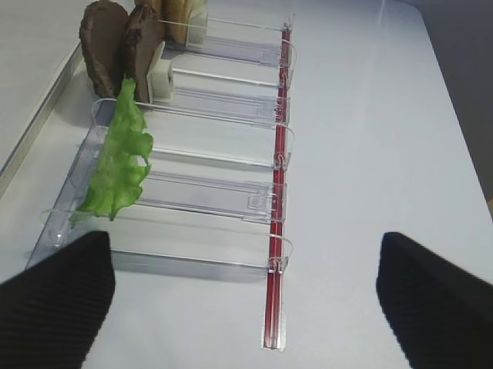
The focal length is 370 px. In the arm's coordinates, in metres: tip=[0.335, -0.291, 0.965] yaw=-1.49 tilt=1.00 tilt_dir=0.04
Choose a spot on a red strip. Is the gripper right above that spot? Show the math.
Red strip: pixel (276, 231)
Spot straight below the gripper: (230, 364)
Error right in the image ≈ 0.037 m
Error up in the image ≈ 0.101 m
Image right, in the arm's axes = (cos(yaw), sin(yaw)) = (cos(-1.49), sin(-1.49)) = (0.081, -0.997)
Image up, in the arm's axes = (-sin(yaw), cos(yaw)) = (0.997, 0.081)
Move = error right · image right + error up · image up = 0.037 · (0.081, -0.997) + 0.101 · (0.997, 0.081) = (0.104, -0.029) m
Target = tip + move = (0.335, -0.291) + (0.104, -0.029) = (0.439, -0.320) m
Length of the move = √(0.104² + (-0.029)²) = 0.108 m
Lined up (within 0.02 m)? 0.108 ≥ 0.02, so no
